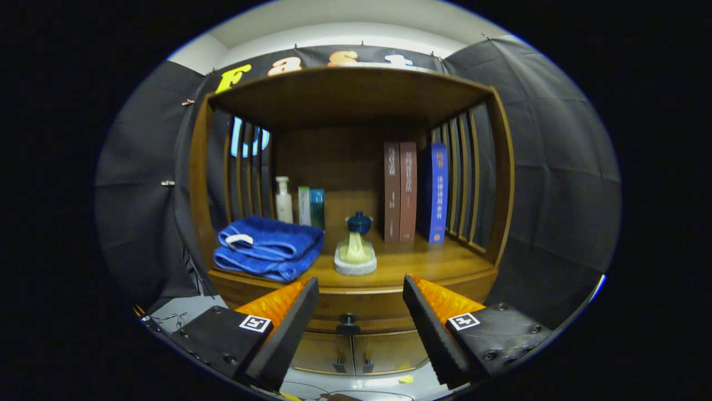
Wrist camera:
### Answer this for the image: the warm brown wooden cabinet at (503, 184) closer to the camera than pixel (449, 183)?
yes

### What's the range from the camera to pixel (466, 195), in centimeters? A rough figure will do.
roughly 37 centimeters

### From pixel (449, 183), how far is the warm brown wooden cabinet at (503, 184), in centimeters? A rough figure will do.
roughly 21 centimeters

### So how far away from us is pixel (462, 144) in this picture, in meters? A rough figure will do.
roughly 0.36 meters

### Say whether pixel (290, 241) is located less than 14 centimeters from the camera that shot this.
no

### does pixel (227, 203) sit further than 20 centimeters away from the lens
yes

